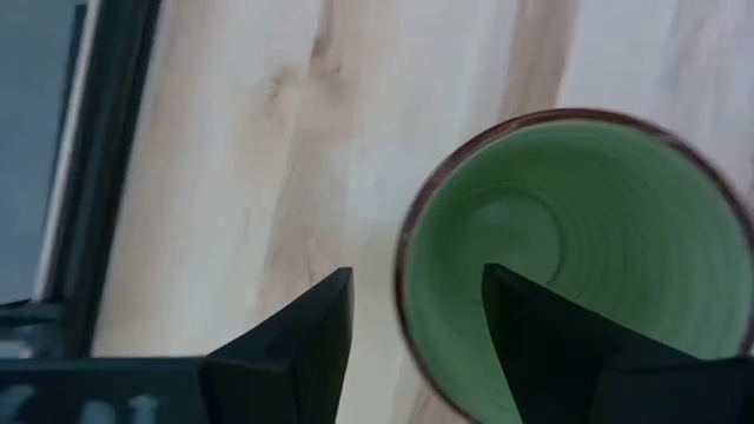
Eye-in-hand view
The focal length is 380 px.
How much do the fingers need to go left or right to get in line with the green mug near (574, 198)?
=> Lining my fingers up with the green mug near (574, 198) takes a sideways move of 6.9 centimetres right.
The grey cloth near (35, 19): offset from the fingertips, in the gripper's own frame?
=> In gripper coordinates, the offset from the fingertips to the grey cloth near (35, 19) is 21.8 centimetres left, 8.9 centimetres up and 15.7 centimetres forward.
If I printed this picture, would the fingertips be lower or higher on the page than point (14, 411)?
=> In the picture, the fingertips appear higher than point (14, 411).
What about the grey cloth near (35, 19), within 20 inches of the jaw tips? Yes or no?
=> Yes
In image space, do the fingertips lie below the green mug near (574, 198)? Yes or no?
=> Yes.
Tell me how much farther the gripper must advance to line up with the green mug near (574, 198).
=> Moving straight along its axis, the tool tip reaches the level of the green mug near (574, 198) after 5.3 centimetres.
